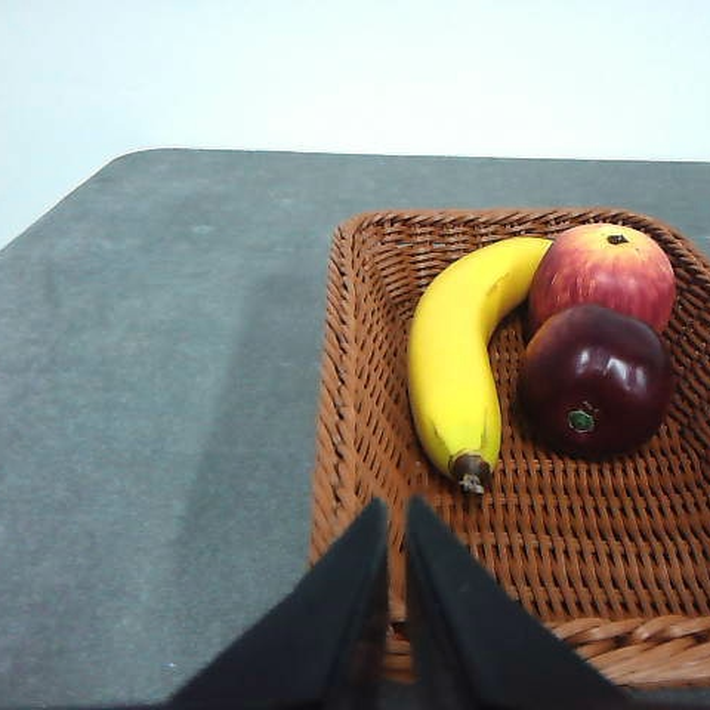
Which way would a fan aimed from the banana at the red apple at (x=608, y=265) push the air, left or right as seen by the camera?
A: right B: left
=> A
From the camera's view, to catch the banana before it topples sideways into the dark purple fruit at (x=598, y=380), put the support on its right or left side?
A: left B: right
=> B
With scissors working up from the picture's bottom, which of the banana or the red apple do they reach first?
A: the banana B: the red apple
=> A
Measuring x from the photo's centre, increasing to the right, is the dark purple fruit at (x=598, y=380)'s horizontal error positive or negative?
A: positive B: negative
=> A
